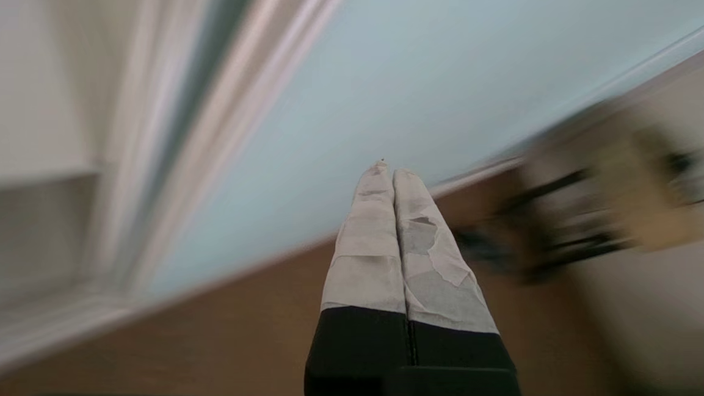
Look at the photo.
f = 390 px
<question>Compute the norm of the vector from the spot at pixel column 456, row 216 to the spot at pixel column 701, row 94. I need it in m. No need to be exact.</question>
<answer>Measured point to point, the spot at pixel column 456, row 216 and the spot at pixel column 701, row 94 are 1.0 meters apart.</answer>
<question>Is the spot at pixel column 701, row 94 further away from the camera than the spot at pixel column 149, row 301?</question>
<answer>Yes</answer>
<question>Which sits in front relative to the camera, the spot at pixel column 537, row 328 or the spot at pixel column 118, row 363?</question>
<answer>Measured from the camera, the closer of the spot at pixel column 537, row 328 and the spot at pixel column 118, row 363 is the spot at pixel column 118, row 363.</answer>
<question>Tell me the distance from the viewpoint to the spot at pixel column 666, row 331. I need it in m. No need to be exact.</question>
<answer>In camera coordinates, the spot at pixel column 666, row 331 has a depth of 1.7 meters.</answer>
